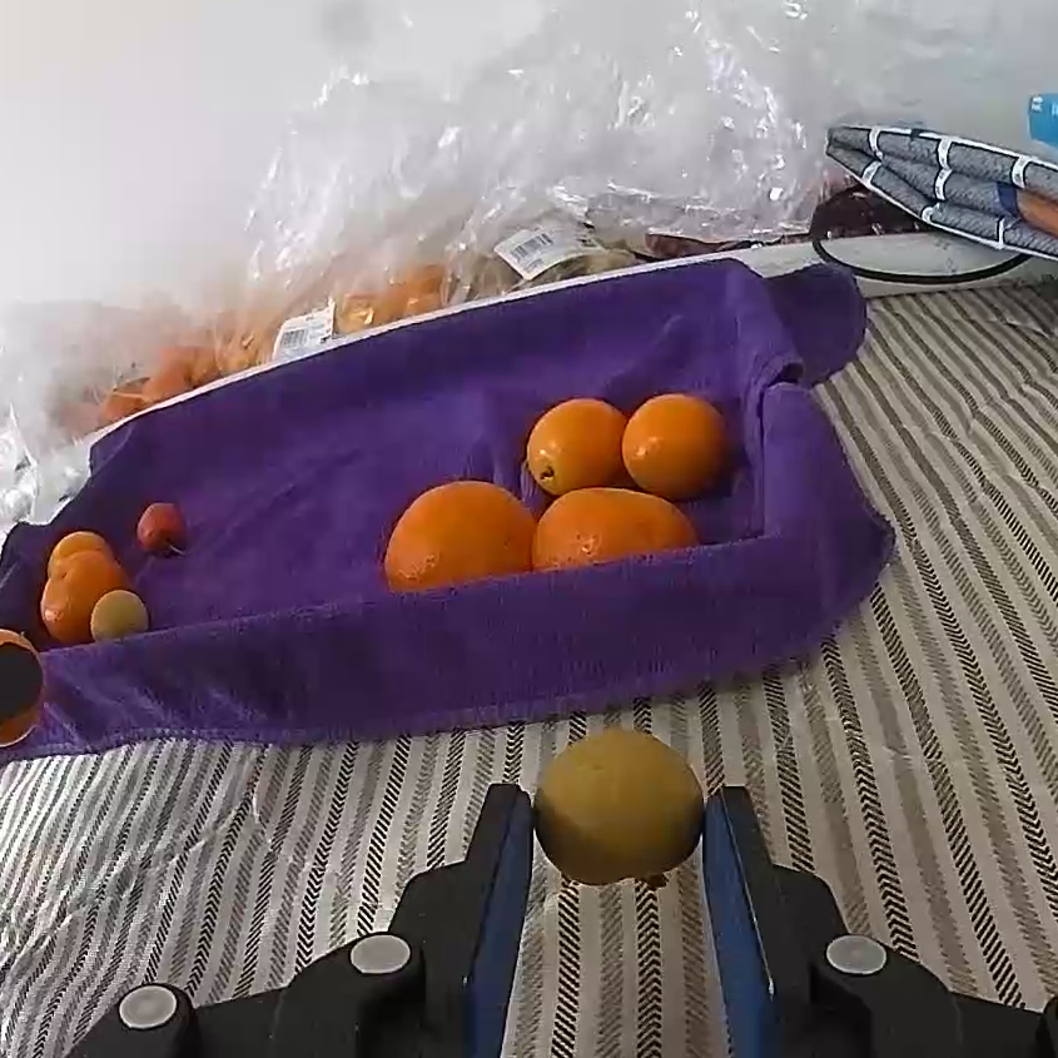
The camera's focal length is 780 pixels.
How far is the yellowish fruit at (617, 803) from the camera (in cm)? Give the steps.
True size ≈ 2.4 cm
Endpoints: (608, 729), (628, 878)
Size in the image = √((628 - 608)² + (878 - 729)²) = 150 px
Distance = focal length × true size / size in the image = 780 × 2.4 / 150 = 12.5 cm
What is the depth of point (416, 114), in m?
0.406
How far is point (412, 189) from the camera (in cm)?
42.7
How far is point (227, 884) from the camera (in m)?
0.170
